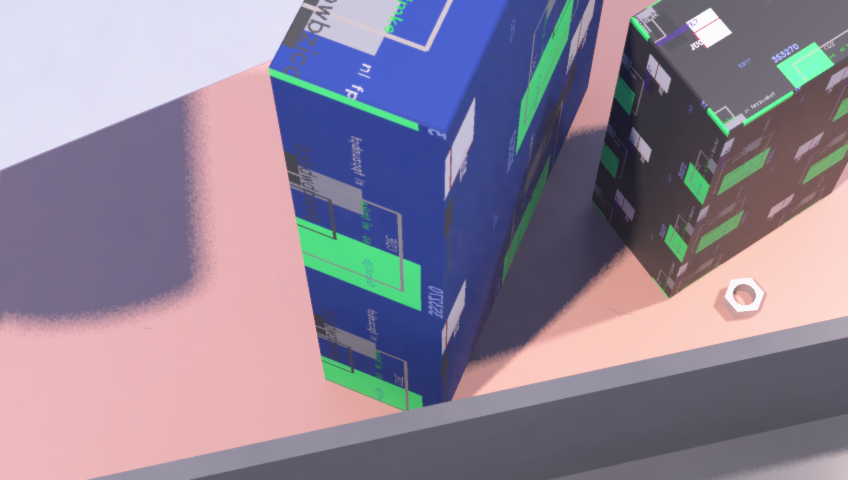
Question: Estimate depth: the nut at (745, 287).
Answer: 76.3 cm

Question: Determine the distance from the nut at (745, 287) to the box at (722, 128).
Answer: 16.7 cm

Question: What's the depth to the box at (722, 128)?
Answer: 61.3 cm

